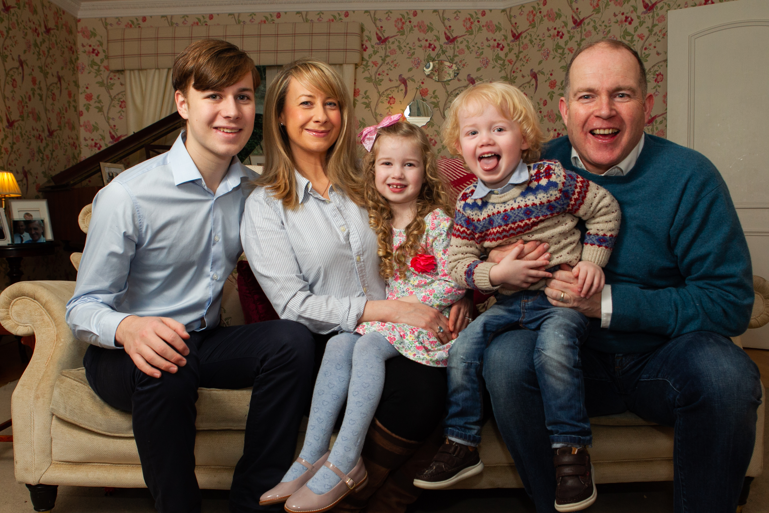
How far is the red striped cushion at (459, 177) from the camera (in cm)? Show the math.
Endpoints: (437, 159), (464, 189)
Actual size: about 14.1 cm
Size in pixels = sqrt((464 - 437)^2 + (189 - 159)^2) = 40 px
Focal length: about 490 px
Depth = focal length * actual size / size in pixels = 490 * 14.1 / 40 = 172.7 cm
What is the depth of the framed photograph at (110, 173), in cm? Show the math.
Endpoints: (100, 169), (125, 169)
Actual size: about 17.3 cm
Size in pixels = 125 - 100 = 25 px
Depth = focal length * actual size / size in pixels = 490 * 17.3 / 25 = 339.1 cm
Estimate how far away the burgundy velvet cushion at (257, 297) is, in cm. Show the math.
Endpoints: (246, 260), (262, 321)
Actual size: about 20.0 cm
Size in pixels = sqrt((262 - 246)^2 + (321 - 260)^2) = 63 px
Depth = focal length * actual size / size in pixels = 490 * 20.0 / 63 = 155.6 cm
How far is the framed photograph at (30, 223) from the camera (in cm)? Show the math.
Endpoints: (9, 221), (50, 221)
Actual size: about 27.3 cm
Size in pixels = 50 - 9 = 41 px
Depth = focal length * actual size / size in pixels = 490 * 27.3 / 41 = 326.3 cm
